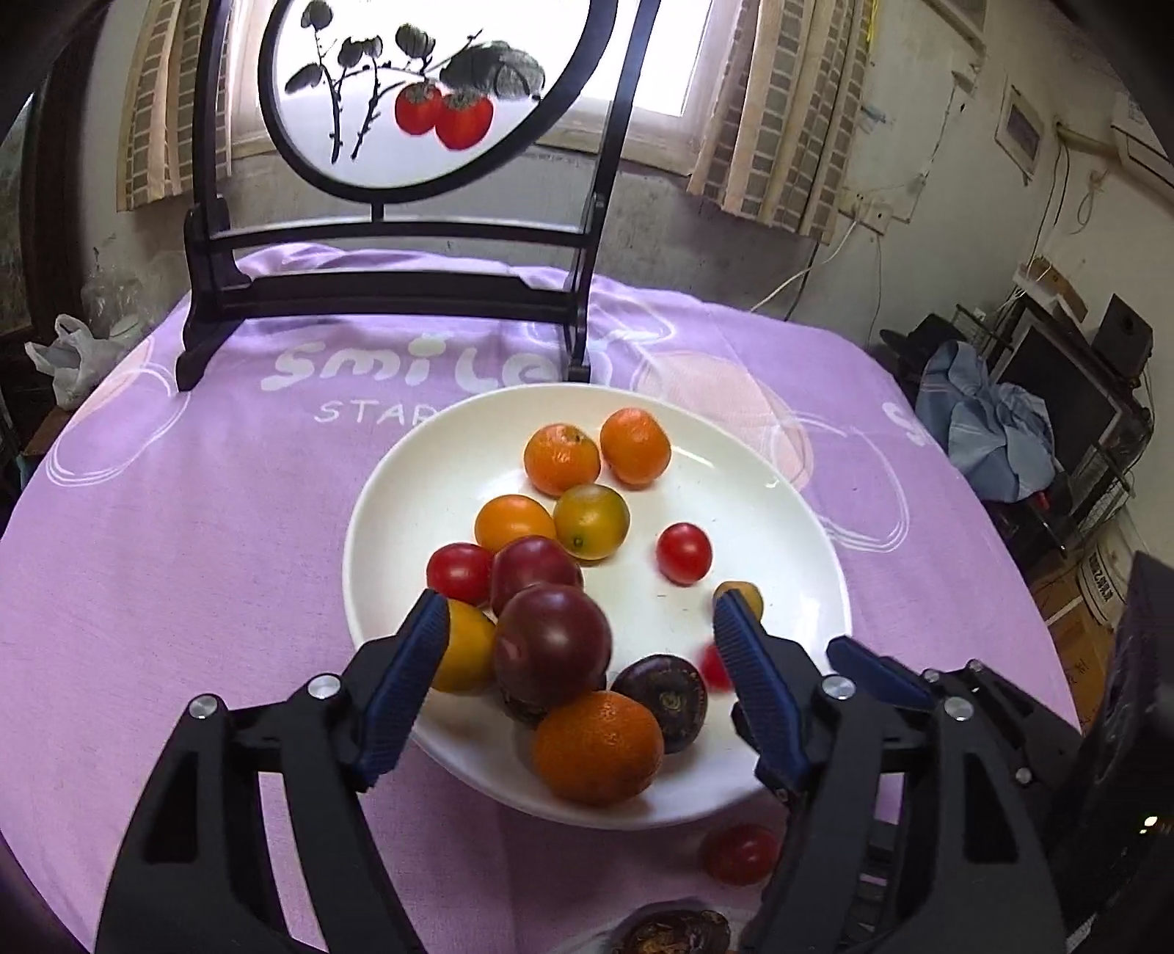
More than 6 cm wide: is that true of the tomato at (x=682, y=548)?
No.
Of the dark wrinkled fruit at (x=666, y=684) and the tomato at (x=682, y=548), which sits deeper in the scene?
The tomato.
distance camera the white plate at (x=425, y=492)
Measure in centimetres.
22.8 cm.
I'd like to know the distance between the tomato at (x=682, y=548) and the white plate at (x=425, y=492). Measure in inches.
5.3 in.
